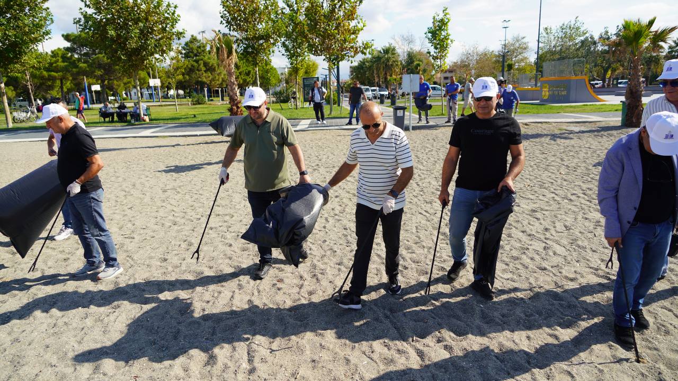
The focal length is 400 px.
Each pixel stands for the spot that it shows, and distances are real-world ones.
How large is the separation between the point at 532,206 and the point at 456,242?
3.08 metres

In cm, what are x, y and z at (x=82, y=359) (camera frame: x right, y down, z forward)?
(-197, 129, 311)

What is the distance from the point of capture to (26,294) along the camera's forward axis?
4102 millimetres

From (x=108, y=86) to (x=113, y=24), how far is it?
3880 cm

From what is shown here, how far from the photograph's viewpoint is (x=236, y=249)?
5.09 metres

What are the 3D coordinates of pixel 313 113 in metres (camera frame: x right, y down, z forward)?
(-1.54, -4.70, 24.77)

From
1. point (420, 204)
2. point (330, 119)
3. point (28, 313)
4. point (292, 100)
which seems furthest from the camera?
point (292, 100)

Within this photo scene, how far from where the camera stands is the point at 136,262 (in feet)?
15.8

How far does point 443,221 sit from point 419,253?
125 centimetres

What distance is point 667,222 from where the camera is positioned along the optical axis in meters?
2.95

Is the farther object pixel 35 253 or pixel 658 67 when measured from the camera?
pixel 658 67

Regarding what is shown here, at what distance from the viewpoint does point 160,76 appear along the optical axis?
49312 mm

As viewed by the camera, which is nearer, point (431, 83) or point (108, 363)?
point (108, 363)

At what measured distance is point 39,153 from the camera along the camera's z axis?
510 inches

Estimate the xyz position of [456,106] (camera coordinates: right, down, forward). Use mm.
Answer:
(4817, -3436, 16625)

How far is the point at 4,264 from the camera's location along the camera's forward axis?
485 centimetres

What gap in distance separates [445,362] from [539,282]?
1648 millimetres

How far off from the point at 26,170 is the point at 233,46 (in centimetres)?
733

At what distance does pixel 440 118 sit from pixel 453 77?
321 centimetres

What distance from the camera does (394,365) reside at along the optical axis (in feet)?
9.73

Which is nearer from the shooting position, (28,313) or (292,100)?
(28,313)

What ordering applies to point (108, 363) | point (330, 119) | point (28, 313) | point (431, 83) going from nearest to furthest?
point (108, 363) < point (28, 313) < point (330, 119) < point (431, 83)

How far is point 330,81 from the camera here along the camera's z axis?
70.7 feet
